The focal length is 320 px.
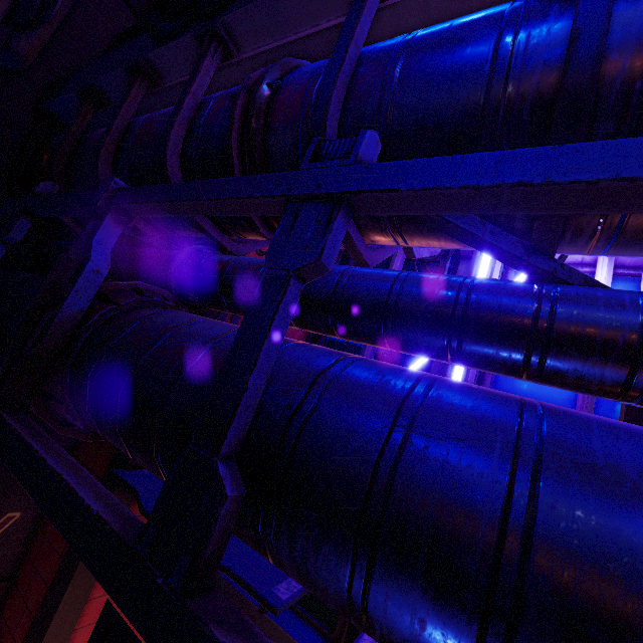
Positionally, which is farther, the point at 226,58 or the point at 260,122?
the point at 226,58

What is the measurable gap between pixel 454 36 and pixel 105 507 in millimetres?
3555

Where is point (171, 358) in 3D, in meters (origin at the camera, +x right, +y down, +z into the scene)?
(-1.08, 0.26, 2.31)

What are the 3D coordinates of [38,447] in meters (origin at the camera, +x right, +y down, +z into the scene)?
(-1.88, 0.84, 2.14)

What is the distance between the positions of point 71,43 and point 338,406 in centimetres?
955

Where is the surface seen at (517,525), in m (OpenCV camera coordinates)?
(0.68, 0.71, 1.12)

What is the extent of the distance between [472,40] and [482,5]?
1.10 meters

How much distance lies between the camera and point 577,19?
158cm

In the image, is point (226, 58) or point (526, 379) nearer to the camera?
point (526, 379)

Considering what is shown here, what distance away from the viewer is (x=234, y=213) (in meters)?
2.39

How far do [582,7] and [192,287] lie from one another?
377 cm

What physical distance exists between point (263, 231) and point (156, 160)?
1.66 m

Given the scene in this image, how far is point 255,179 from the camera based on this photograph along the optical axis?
7.07ft

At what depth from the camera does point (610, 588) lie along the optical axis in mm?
970

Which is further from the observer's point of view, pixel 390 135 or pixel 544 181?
pixel 390 135

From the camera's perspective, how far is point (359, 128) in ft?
7.95

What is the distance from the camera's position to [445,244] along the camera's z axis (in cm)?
281

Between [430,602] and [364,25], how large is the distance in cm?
357

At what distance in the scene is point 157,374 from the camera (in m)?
2.26

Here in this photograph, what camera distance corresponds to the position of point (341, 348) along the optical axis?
1052 cm

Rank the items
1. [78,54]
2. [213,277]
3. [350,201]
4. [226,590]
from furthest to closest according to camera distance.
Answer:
1. [226,590]
2. [78,54]
3. [213,277]
4. [350,201]

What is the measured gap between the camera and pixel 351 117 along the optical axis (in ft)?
8.01

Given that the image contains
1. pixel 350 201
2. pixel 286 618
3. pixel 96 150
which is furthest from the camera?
pixel 286 618
